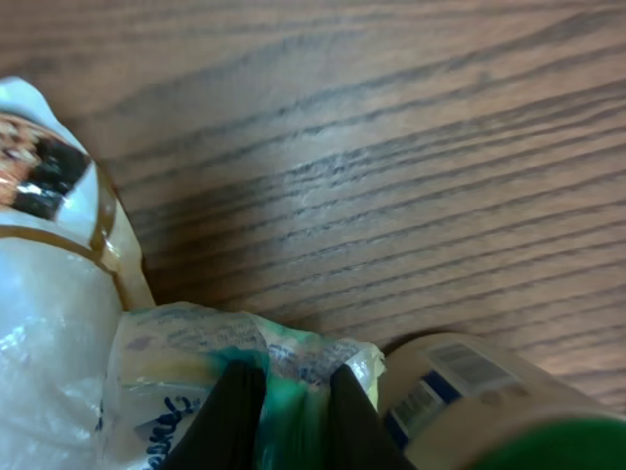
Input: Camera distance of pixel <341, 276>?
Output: roughly 0.145 m
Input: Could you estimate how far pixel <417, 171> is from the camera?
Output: roughly 0.146 m
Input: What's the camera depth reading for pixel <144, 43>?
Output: roughly 0.129 m
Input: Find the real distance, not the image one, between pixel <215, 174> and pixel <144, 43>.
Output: roughly 0.046 m
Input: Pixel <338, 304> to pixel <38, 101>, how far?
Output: roughly 0.113 m
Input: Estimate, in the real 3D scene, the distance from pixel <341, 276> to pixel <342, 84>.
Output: roughly 0.063 m
